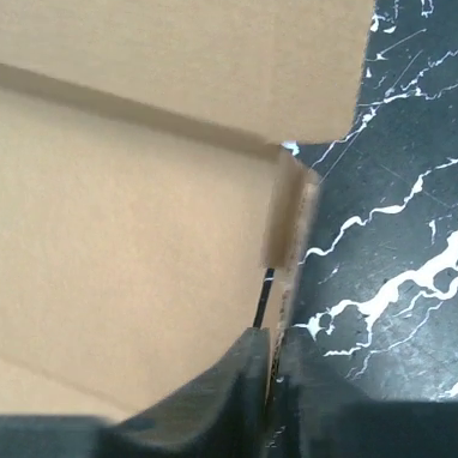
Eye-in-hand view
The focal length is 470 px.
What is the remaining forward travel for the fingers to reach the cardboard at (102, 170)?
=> Approx. 8.9 centimetres.
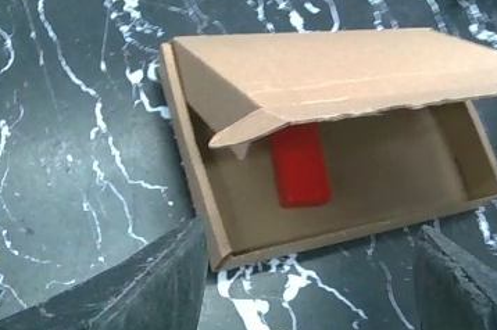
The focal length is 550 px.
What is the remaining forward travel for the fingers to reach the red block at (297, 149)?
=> Approx. 14.2 centimetres.
